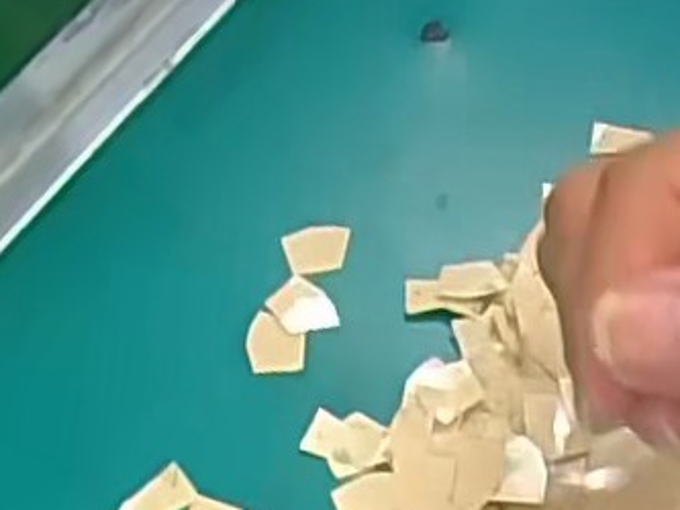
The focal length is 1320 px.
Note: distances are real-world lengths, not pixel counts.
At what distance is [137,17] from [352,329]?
0.127 metres

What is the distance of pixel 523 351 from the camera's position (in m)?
0.316

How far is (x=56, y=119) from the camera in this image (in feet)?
1.204

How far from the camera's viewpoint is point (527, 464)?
301 millimetres

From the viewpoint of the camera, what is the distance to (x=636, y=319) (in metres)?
0.205

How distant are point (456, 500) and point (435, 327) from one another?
4.9 centimetres

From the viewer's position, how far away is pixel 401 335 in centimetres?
33.1

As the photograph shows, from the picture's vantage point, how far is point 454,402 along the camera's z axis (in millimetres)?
311

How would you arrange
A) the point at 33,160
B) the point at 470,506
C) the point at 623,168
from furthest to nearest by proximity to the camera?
the point at 33,160
the point at 470,506
the point at 623,168

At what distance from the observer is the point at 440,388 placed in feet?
1.036

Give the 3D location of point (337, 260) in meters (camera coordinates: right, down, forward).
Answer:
(-0.001, 0.001, 0.340)

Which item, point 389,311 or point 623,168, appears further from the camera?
point 389,311

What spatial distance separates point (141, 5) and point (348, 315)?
0.416ft

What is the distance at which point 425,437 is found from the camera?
1.015 feet

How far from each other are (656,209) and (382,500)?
115mm

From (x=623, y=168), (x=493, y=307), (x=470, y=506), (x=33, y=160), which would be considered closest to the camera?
(x=623, y=168)

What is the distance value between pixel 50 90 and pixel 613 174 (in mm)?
208

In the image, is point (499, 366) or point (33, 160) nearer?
point (499, 366)

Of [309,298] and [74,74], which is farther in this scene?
[74,74]

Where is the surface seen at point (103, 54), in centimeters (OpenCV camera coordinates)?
(-7.0, -6.0, 39.1)

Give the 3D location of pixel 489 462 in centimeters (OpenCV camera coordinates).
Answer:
(3.4, 4.7, 30.1)

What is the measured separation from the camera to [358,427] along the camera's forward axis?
313 millimetres

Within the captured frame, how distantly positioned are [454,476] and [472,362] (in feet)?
0.100
